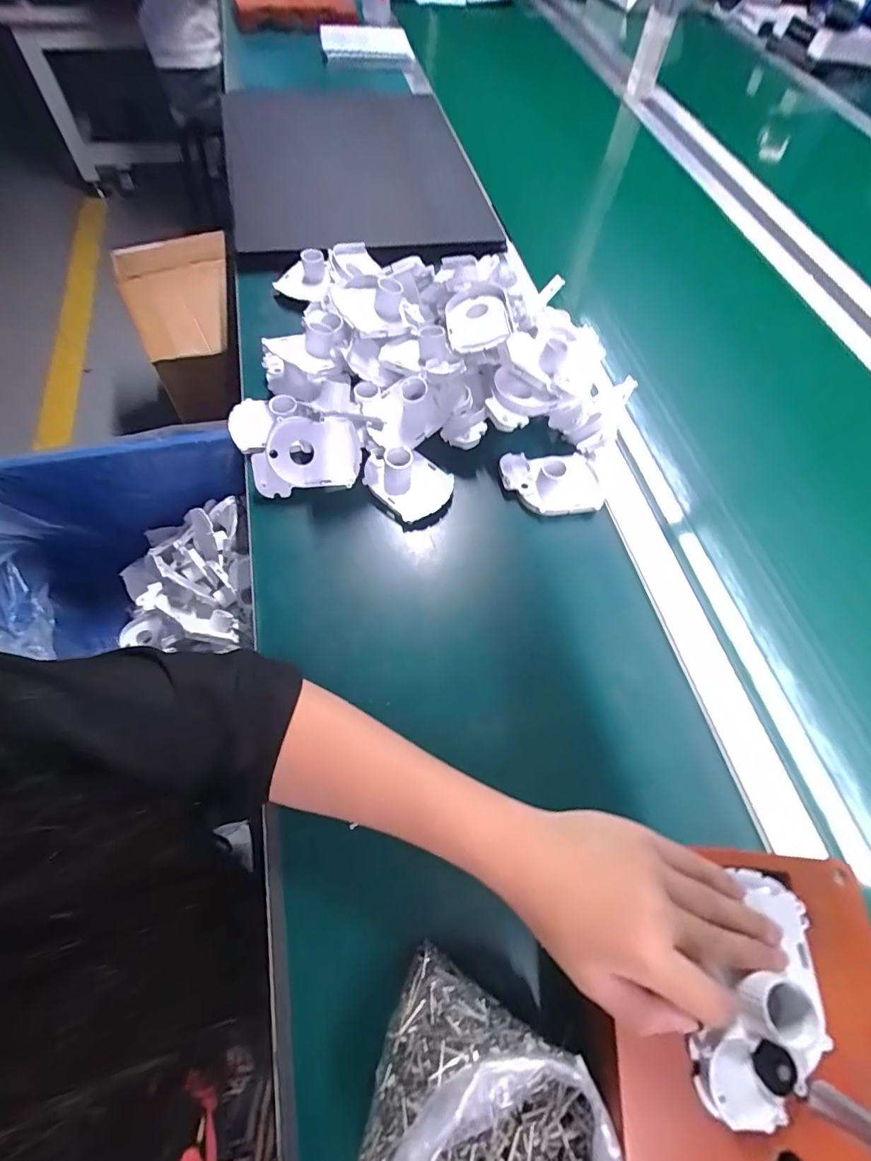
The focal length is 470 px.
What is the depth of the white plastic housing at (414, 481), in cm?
46.4
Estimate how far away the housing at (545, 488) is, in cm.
47.3
